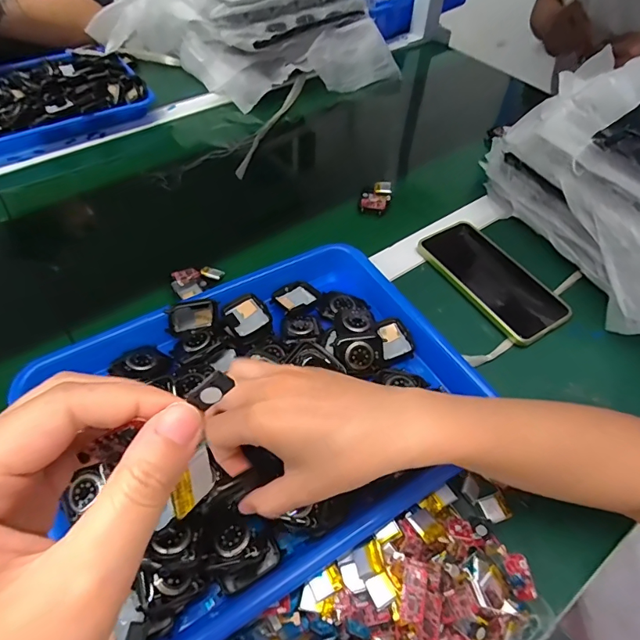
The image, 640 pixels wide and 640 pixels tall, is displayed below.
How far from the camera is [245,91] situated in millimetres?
675

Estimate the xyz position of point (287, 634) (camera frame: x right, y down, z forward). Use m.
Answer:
(-0.021, 0.201, 0.283)

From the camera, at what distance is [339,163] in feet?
5.337

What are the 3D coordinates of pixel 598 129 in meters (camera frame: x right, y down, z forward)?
(0.254, -0.174, 0.402)

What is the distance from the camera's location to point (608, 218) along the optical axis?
0.408 metres

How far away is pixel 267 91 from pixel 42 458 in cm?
66.9

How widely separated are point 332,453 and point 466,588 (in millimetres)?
121

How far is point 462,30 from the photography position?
119.6 centimetres

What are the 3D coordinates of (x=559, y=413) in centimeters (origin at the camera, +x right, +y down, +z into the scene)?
(16.0, 6.2, 29.4)

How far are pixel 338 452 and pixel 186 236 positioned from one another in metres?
1.034

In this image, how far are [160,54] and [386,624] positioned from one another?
2.850 feet

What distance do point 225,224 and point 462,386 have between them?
3.181 feet

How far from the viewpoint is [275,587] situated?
28.3cm

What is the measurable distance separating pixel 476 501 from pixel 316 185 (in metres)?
1.603

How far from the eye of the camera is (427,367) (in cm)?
39.0

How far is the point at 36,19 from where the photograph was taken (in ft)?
2.248

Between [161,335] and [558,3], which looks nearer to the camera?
[161,335]

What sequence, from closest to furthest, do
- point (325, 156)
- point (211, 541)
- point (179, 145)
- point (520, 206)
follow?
1. point (211, 541)
2. point (520, 206)
3. point (179, 145)
4. point (325, 156)

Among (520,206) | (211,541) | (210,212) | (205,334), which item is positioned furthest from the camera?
(210,212)

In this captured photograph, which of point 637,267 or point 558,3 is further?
point 558,3

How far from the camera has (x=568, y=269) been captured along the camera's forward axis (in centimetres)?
47.7

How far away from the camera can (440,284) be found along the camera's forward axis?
1.536 feet

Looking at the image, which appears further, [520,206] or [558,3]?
[558,3]
